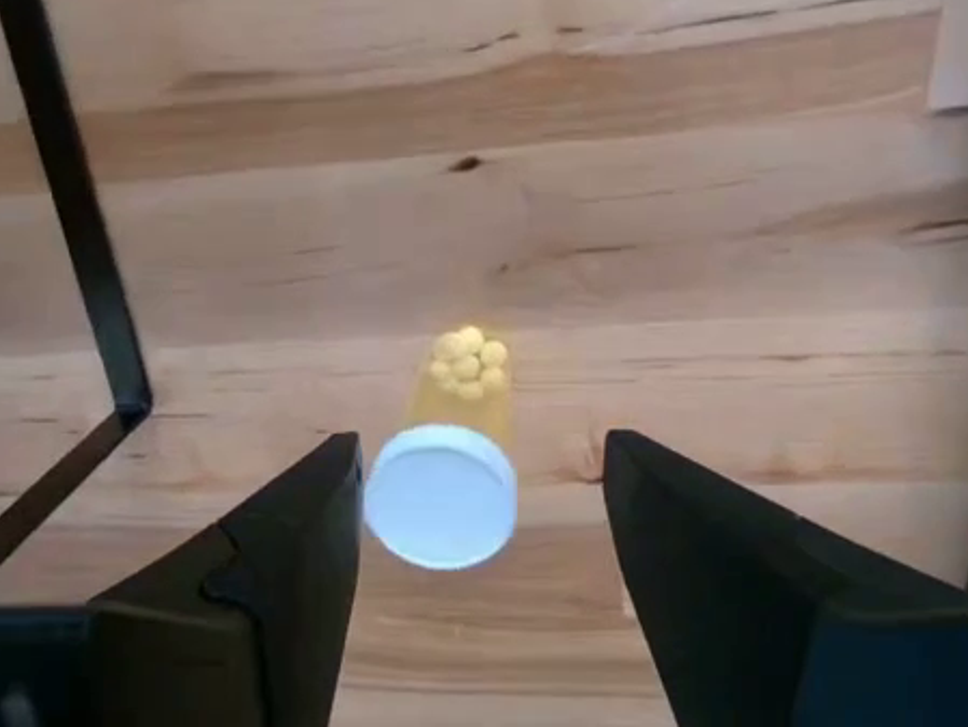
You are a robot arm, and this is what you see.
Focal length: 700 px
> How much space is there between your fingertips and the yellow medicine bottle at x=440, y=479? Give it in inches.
About 0.6 inches
